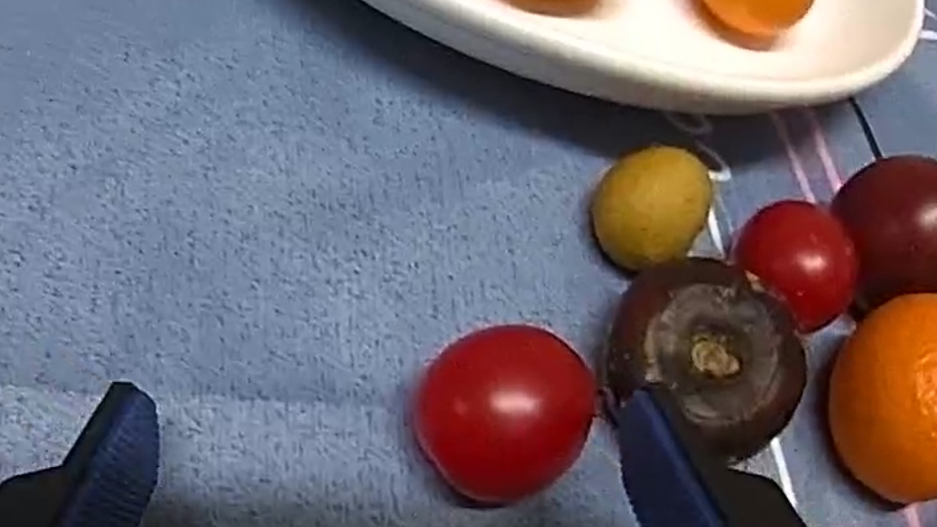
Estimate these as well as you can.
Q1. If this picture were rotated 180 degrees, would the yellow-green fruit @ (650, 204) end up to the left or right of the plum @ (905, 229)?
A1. right

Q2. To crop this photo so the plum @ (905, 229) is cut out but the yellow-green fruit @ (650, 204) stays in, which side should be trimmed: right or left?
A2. right

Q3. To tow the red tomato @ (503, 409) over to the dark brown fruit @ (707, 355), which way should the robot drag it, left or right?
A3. right

